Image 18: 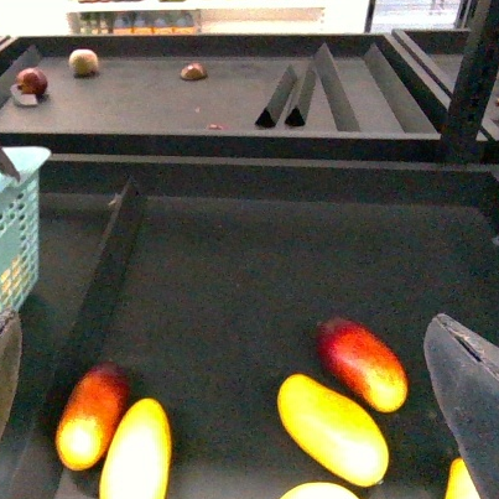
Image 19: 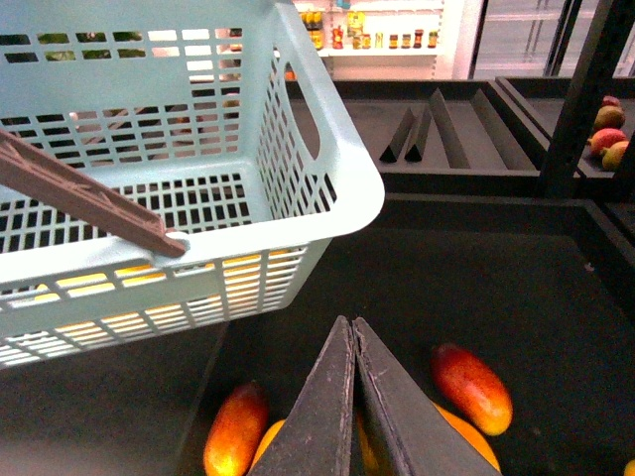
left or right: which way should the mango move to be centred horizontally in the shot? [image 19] left
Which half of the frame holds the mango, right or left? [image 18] right
